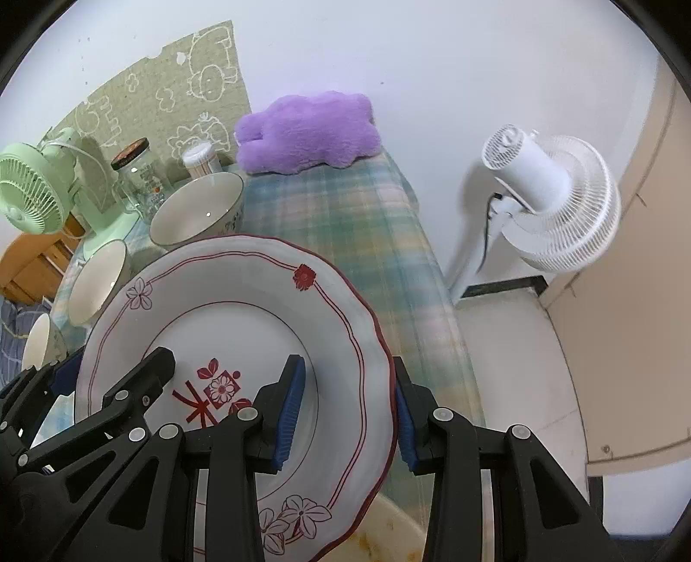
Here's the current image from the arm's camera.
(1) Answer this for the image: pixel 316,487 closer to the camera than the white floor fan near 549,195?
Solution: Yes.
(2) Are the camera and pixel 374,283 separated by more than 500 mm?
Solution: No.
(3) What is the depth value of pixel 423,378? Measure in mm. Reply in plain English.
Solution: The depth of pixel 423,378 is 211 mm.
(4) Which of the two, pixel 508,442 or pixel 251,148, is further from the camera? Reply in plain English.
Solution: Out of pixel 508,442 and pixel 251,148, the one further from the camera is pixel 251,148.
(5) Estimate the camera's range to pixel 568,279. Measure in mm. Reply in plain English.
Solution: The z-distance from the camera to pixel 568,279 is 795 mm.
(6) Can you tell how far pixel 526,353 is from the camera? Measure in mm. Reply in plain English.
Solution: Pixel 526,353 lies at roughly 901 mm from the camera.
